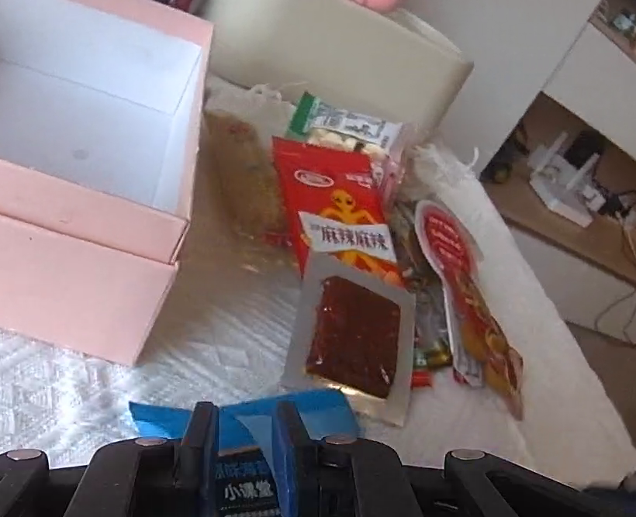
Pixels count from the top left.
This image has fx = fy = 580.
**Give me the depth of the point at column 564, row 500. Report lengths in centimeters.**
8.0

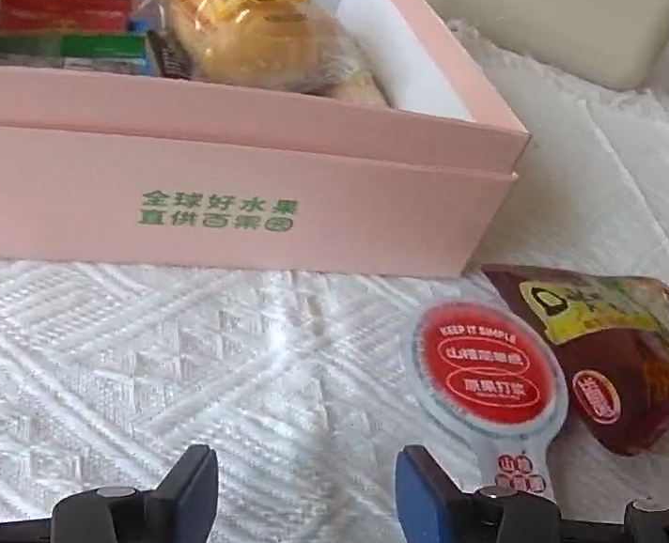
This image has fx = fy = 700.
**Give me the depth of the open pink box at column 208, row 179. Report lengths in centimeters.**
20.4

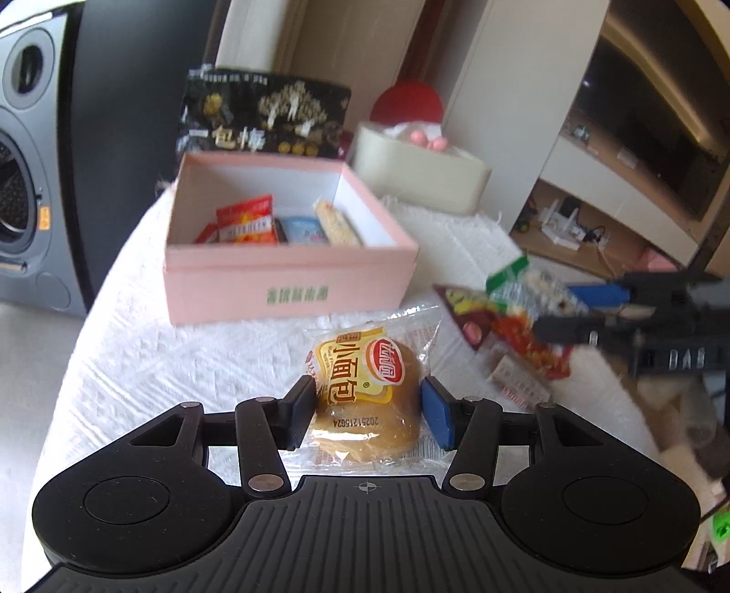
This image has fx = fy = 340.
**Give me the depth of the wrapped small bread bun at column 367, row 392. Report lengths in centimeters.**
12.7

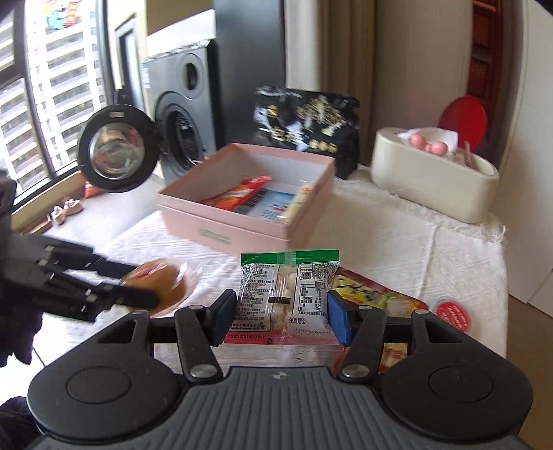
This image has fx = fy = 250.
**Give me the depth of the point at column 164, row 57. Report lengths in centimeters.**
83.6

